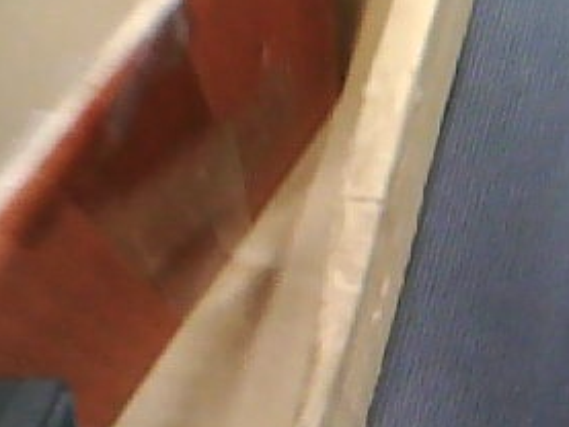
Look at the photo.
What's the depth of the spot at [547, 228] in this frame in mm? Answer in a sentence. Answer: As far as I can tell, the spot at [547, 228] is 337 millimeters from the camera.
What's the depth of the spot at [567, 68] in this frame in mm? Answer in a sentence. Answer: As far as I can tell, the spot at [567, 68] is 354 millimeters from the camera.
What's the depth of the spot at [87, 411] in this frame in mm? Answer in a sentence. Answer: As far as I can tell, the spot at [87, 411] is 294 millimeters from the camera.
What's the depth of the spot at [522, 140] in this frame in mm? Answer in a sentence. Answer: As far as I can tell, the spot at [522, 140] is 347 millimeters from the camera.
